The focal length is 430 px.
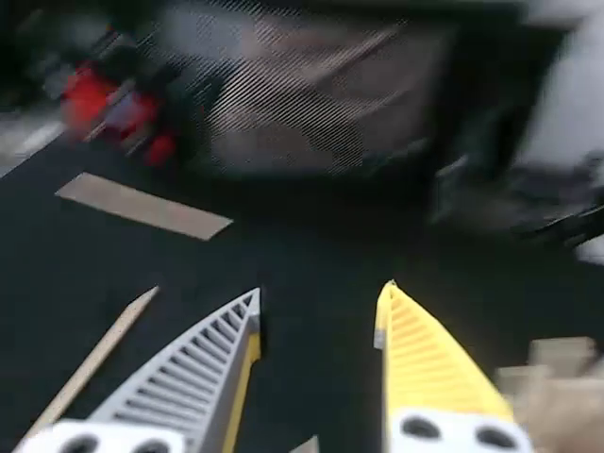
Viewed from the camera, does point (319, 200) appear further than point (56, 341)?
Yes

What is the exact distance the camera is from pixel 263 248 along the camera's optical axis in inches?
16.86

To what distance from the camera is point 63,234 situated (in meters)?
0.43

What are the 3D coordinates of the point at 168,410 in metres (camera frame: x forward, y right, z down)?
(0.081, -0.023, 0.036)

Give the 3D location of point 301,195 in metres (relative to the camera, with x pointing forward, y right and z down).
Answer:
(0.487, 0.011, -0.029)

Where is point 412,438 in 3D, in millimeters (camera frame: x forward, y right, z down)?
(75, 21, 38)

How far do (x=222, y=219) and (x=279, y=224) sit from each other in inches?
2.42

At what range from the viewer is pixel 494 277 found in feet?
1.36

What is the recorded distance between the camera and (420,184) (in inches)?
22.42

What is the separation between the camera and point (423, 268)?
41.8 cm

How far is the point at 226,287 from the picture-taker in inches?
15.44

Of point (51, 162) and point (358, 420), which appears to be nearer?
point (358, 420)

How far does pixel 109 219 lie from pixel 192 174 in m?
0.11

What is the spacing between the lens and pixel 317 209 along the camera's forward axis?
0.47m

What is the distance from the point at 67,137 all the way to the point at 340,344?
433mm

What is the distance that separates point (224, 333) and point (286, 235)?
0.33m

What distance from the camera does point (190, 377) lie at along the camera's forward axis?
9.0cm

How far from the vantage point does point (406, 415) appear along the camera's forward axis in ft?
0.25

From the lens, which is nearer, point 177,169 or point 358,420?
point 358,420

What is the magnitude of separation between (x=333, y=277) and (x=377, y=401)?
11.8 centimetres

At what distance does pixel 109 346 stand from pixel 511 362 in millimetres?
326
